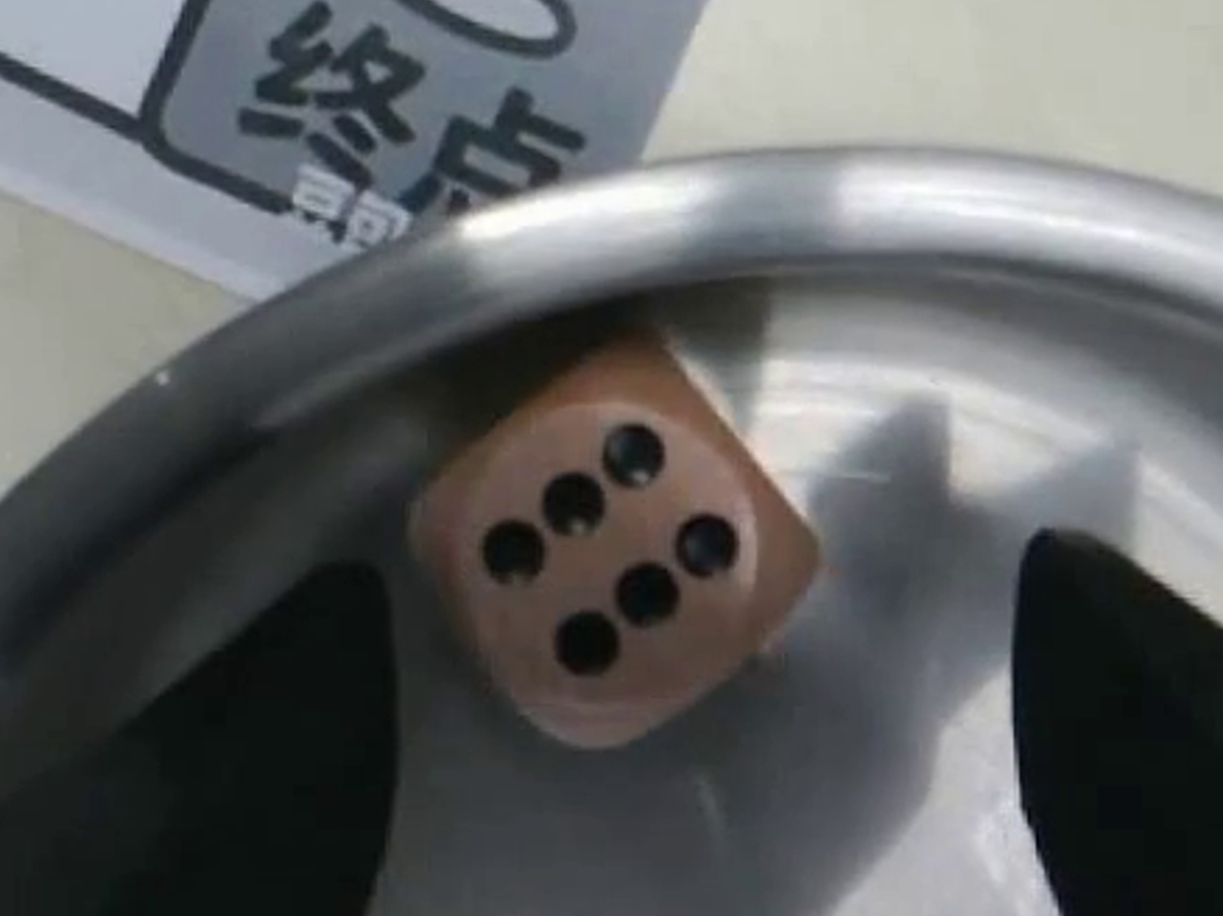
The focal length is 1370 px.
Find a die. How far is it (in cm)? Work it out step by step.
Pixel: (610, 548)
Edges: (478, 657), (746, 447)
Size in pixels = √((746 − 478)² + (657 − 447)²) = 340 px
Real size ≈ 2.9 cm
Depth = focal length × real size / size in pixels = 1370 × 2.9 / 340 = 11.7 cm
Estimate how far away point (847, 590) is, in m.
0.15
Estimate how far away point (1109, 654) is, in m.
0.10
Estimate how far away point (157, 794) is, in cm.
7.9
